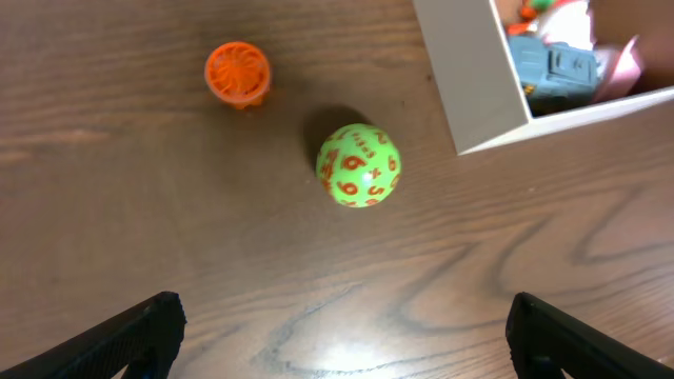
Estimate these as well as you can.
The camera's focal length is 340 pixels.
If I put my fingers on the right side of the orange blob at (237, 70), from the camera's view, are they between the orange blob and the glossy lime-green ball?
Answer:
yes
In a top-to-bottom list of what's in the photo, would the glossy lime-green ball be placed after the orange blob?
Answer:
yes
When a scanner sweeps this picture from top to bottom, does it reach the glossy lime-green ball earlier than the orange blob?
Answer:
no
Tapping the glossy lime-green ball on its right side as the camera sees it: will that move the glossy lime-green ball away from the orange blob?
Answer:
no
